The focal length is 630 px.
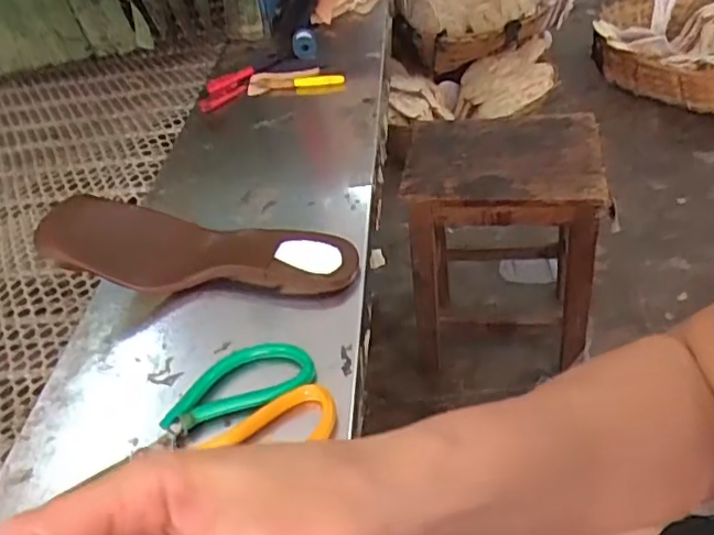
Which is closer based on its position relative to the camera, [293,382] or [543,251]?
[293,382]

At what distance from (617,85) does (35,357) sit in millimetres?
1883

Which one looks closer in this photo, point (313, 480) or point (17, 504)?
point (313, 480)

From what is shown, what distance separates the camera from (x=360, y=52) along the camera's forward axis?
2.864 ft

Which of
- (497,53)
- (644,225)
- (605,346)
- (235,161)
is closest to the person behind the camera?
(235,161)

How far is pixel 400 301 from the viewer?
149.4cm

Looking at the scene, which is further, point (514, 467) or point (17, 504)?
point (17, 504)

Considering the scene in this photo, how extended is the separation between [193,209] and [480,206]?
52.3 cm

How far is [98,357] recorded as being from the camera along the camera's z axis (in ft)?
1.583

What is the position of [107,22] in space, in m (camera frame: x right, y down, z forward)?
(-0.342, -0.336, 0.870)

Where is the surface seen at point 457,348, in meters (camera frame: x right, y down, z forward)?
(0.210, 0.169, 1.321)

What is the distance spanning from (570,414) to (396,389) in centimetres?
104.0

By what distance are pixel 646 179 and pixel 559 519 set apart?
60.77 inches

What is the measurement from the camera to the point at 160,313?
0.515 meters

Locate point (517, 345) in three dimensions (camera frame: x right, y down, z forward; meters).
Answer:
(0.335, 0.162, 1.326)

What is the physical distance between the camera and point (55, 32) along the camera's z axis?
0.870 metres

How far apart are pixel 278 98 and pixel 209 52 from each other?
216 millimetres

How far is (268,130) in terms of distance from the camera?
717mm

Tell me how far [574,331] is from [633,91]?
1104 mm

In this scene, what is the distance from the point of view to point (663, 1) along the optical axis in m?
1.996

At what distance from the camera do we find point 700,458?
0.954 feet

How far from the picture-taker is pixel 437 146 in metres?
1.093

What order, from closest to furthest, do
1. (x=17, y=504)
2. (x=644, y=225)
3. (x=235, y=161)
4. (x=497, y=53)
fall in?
(x=17, y=504) < (x=235, y=161) < (x=644, y=225) < (x=497, y=53)
